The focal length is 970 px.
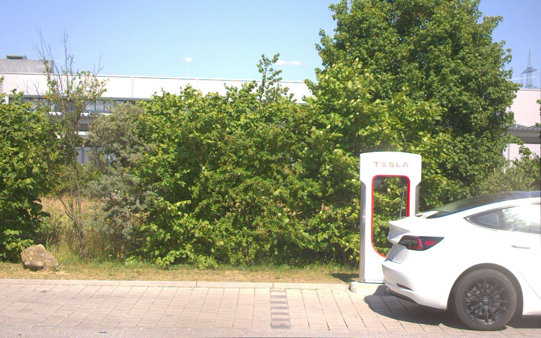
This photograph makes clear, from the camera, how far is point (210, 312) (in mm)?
10932

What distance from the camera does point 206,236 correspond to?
14497 millimetres

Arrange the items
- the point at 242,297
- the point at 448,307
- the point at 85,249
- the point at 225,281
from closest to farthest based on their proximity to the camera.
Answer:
the point at 448,307, the point at 242,297, the point at 225,281, the point at 85,249

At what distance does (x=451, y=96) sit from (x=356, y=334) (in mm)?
7937

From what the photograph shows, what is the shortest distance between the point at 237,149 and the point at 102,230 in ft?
7.82

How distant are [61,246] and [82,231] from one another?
4.53 ft

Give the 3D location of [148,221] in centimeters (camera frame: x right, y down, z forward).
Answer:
(-218, 100, 1741)

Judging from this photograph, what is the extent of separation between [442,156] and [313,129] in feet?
6.60

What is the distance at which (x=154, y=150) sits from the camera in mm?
14928

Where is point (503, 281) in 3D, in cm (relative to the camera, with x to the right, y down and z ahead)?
(241, 119, 992)

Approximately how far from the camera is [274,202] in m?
14.5

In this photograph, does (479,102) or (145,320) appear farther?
(479,102)

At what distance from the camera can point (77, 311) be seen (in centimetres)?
1076

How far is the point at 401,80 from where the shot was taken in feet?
56.9

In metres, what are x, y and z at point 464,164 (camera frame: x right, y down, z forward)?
(3.46, -0.02, 17.04)

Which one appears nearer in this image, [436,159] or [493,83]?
[436,159]

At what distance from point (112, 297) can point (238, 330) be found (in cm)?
257

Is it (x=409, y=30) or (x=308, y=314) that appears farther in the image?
(x=409, y=30)

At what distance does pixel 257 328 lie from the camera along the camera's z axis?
32.9 ft

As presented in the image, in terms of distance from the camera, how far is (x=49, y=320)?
33.9 ft

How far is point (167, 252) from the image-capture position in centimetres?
1483

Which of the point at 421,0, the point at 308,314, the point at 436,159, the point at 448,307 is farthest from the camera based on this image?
the point at 421,0

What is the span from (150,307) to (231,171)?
12.4 ft
